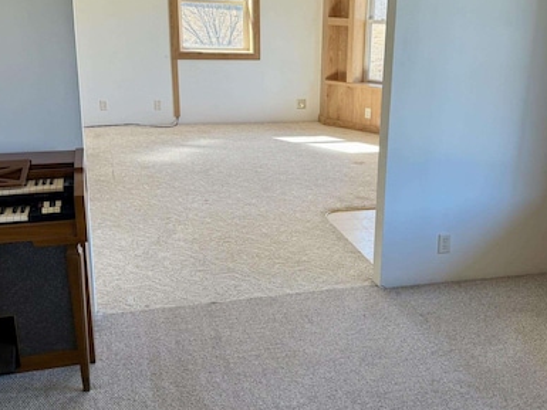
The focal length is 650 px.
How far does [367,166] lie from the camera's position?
593 centimetres

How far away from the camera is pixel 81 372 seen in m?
2.56

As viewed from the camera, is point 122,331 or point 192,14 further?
point 192,14

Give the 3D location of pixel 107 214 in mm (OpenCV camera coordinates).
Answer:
(-1124, 67, 4597)

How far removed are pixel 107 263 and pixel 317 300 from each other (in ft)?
4.11

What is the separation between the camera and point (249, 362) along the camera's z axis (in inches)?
107

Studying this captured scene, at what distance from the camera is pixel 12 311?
8.33ft

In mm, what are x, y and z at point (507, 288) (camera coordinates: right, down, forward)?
(1256, 451, 3400)

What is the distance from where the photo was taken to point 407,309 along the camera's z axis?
125 inches

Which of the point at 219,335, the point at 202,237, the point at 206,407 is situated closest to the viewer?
the point at 206,407

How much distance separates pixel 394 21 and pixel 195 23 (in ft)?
16.5

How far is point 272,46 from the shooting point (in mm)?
7769

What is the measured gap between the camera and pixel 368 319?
10.1 ft

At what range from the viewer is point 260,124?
7.92m

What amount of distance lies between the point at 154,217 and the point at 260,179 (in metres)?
1.23

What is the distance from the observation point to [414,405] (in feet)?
7.89

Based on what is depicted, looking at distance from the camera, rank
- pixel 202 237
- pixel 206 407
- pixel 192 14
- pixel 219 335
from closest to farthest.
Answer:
pixel 206 407, pixel 219 335, pixel 202 237, pixel 192 14

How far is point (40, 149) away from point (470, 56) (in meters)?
2.03

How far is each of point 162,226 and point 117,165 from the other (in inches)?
68.1

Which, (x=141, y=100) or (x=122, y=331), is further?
(x=141, y=100)

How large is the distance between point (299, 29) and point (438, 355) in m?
5.74

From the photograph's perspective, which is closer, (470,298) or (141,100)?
(470,298)

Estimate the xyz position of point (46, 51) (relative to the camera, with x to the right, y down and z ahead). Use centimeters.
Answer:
(-91, -62, 275)
